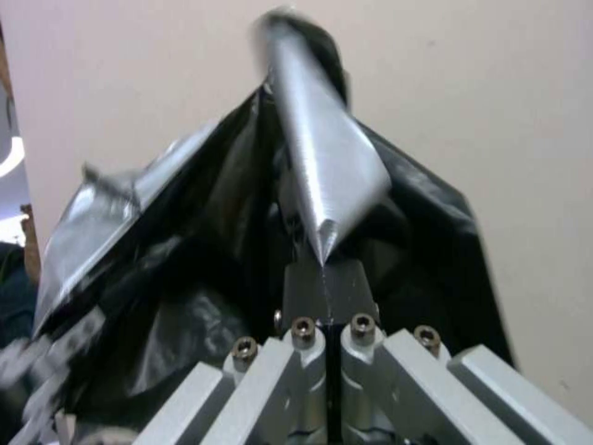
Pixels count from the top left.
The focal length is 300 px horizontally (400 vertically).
Camera-to-pixel [568, 163] range? [inches] Round it. Write numbers in words.
Eleven inches
Is pixel [115, 34] more distant from the camera than 9.8 inches? True or false?
True
Roughly how far is pixel [548, 164] from pixel [216, 55] in the actual scene? [inches] Round it. Write numbers in words.
Sixteen inches
Camera-to-pixel [121, 114] range? [inches] Round it. Write numbers in words.
Nineteen inches
How distant is pixel [115, 34] from pixel [150, 49]? [inches] Round it. Write numbers in words.
Three inches
What's the z-distance of pixel [548, 164] from the camera? [inches] Round it. Write numbers in words.
Eleven inches
Tell me how far into the scene pixel [150, 49] sits, measured from the camera. [inches] Round it. Write numbers in words.
Eighteen inches
Quick one: how much further out is pixel [216, 55] than pixel [426, 35]? [inches] Round it. Write numbers in words.
Four inches
